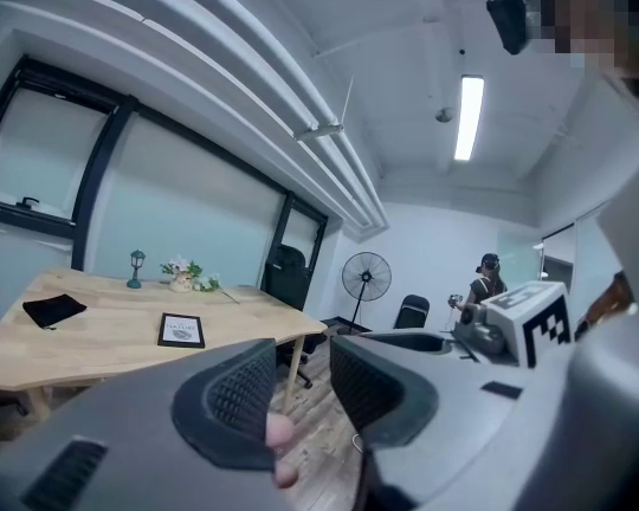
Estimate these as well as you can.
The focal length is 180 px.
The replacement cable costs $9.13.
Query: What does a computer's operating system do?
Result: It manages the computer's hardware and lets other programs run.
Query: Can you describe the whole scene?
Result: This is a white-walled room with pipes along the ceiling, large frosted windows and a long ceiling light. A light wooden table holds several small items, and further back there is a black chair and a person in a dark cap. The dark jaws of a gripper fill the front of the view.
Query: What is the distance between the camera and the fan located at [365, 278], in m? No need to be exact. Digits only.
Result: 2.9
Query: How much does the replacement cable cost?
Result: The replacement cable costs $9.13.
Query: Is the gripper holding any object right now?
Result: No object is held between the jaws, though a fingertip is visible near them.
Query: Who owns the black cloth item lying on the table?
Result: I can't tell from the photo.
